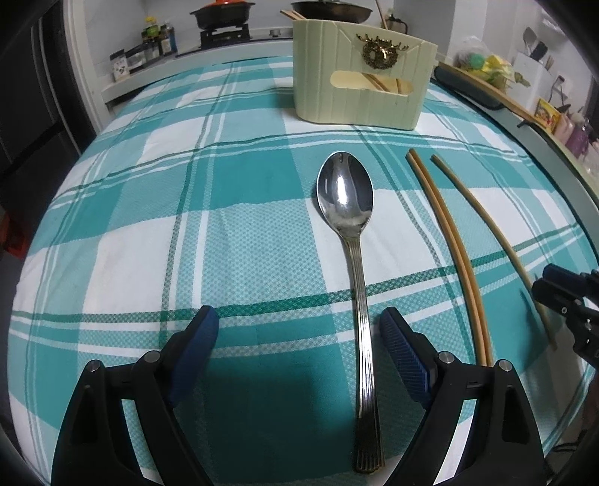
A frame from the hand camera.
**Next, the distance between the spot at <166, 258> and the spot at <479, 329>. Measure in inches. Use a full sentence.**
The spot at <166, 258> and the spot at <479, 329> are 8.0 inches apart.

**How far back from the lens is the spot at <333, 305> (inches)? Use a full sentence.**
The camera sees the spot at <333, 305> at a depth of 4.7 inches.

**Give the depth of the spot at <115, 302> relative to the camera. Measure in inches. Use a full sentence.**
Seen from the camera, the spot at <115, 302> lies at a depth of 4.5 inches.

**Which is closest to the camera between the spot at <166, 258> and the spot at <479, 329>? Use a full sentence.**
Comparing the spot at <166, 258> and the spot at <479, 329>, the smaller distance from the camera belongs to the spot at <479, 329>.

